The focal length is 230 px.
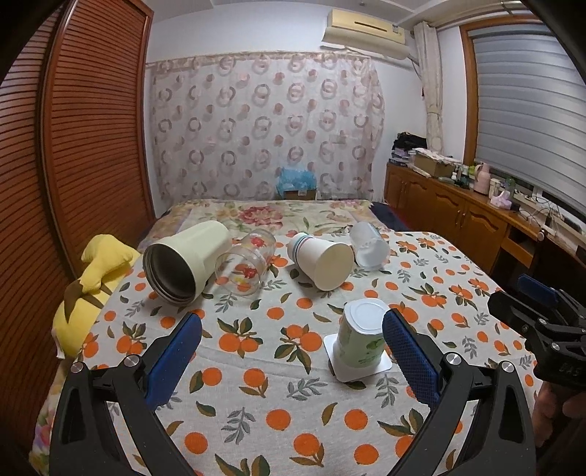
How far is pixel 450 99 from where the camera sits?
4.609ft

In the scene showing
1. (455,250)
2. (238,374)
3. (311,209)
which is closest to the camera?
(238,374)

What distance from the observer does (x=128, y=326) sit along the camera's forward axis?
8.89 inches

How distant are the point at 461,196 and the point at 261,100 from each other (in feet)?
6.135

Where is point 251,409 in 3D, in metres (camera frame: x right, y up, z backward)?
(-0.037, -0.143, -0.162)

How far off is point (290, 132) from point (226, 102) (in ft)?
2.257

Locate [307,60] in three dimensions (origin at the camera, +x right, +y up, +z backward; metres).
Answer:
(0.137, 1.800, -1.588)

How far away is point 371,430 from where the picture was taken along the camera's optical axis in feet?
0.458

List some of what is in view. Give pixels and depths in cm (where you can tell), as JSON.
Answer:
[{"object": "clear glass", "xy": [246, 262]}, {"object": "cream tumbler", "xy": [184, 262], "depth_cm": 23.7}, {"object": "paper cup", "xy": [322, 260], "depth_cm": 28.7}, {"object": "frosted cup", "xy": [370, 245], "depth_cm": 37.0}, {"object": "orange-print bedspread", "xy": [293, 402], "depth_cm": 17.0}]

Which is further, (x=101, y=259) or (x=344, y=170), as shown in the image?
(x=344, y=170)

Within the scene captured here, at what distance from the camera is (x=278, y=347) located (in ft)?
0.745

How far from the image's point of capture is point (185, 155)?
1.893 m

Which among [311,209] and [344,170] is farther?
[344,170]

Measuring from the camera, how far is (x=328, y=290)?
31.4 cm

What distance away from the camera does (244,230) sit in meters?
1.143

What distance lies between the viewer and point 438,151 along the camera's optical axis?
1.717 metres

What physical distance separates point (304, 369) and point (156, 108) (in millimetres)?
2447

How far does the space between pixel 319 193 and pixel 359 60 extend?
1.523 m
